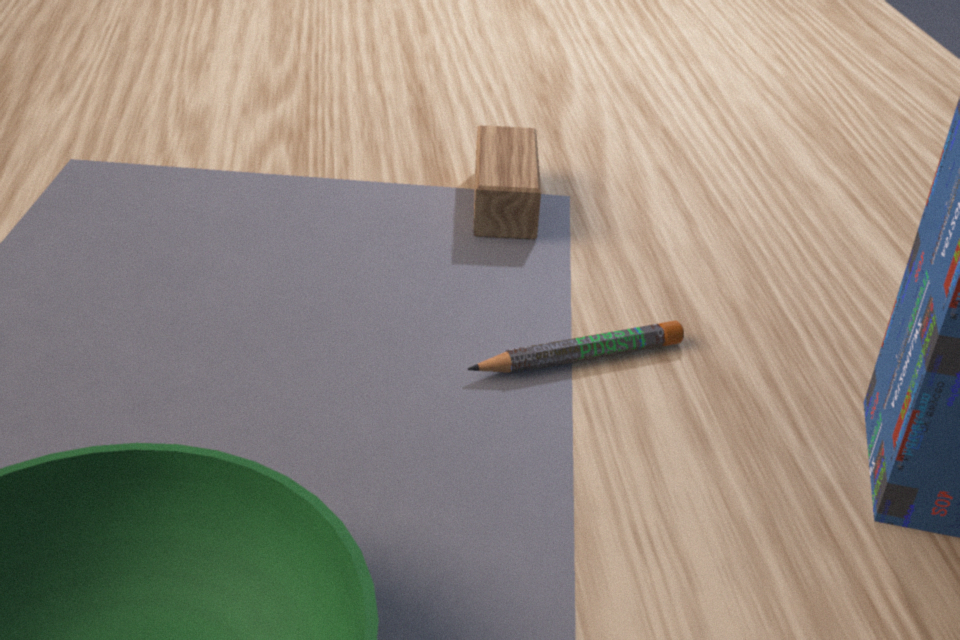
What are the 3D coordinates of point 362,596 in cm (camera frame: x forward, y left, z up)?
(27.9, 3.0, -7.0)

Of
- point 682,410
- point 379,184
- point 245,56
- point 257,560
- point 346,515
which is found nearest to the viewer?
point 257,560

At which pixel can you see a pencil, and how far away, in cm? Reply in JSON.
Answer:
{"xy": [583, 348], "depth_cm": 42.5}

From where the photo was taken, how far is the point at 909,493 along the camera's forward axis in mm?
355

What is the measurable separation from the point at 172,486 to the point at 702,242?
284mm

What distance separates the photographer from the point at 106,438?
1.245 ft

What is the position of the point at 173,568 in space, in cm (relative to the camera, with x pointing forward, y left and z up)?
(32.0, 8.8, -7.2)

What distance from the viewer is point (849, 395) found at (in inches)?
16.60

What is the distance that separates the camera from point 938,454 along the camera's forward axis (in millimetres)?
345

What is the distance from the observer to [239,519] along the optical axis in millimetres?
320

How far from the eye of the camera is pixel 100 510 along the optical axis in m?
0.321

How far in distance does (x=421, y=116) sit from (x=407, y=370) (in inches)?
9.22

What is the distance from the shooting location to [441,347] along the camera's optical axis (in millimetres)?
433

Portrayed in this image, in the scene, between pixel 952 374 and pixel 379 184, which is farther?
pixel 379 184

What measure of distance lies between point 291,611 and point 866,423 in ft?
0.727

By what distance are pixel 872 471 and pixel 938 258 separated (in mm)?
82

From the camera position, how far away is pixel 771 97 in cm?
66.2

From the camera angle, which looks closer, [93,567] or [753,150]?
[93,567]
